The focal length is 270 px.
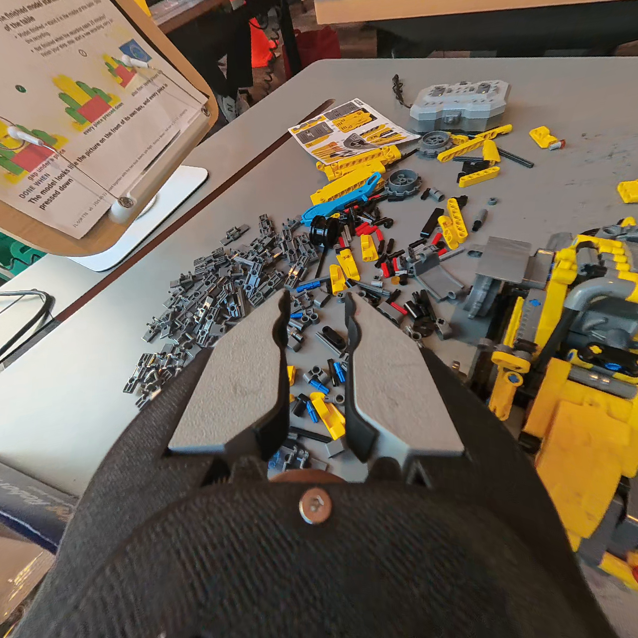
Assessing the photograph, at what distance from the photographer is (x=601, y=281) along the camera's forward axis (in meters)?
0.109

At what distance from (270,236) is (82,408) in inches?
9.79

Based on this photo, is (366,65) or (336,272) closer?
(336,272)

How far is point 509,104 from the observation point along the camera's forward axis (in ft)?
1.124

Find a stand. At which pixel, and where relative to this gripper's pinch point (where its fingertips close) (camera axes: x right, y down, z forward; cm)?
(159, 169), offset (-17.8, -15.2, 14.8)

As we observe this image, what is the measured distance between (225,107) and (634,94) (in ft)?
7.721

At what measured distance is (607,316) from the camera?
131mm

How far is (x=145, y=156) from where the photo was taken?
0.305m

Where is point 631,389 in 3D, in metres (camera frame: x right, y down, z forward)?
(0.139, 0.031, 0.119)

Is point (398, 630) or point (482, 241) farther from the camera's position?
point (482, 241)

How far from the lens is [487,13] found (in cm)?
39.5

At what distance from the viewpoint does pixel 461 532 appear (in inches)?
1.83

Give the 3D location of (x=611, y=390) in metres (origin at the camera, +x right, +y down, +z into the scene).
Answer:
(0.133, 0.033, 0.122)

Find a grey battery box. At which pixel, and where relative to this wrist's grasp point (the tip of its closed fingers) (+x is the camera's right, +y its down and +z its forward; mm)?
[459,103], offset (162, -233, 156)

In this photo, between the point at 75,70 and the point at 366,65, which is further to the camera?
the point at 366,65

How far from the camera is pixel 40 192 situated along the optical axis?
0.788ft

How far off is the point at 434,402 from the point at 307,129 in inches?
19.09

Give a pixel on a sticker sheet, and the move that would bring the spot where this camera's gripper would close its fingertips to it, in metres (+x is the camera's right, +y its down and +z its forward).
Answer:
(348, 129), offset (0.045, -0.268, 0.248)

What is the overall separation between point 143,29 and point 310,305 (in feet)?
1.397

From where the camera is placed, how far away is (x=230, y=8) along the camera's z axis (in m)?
1.394
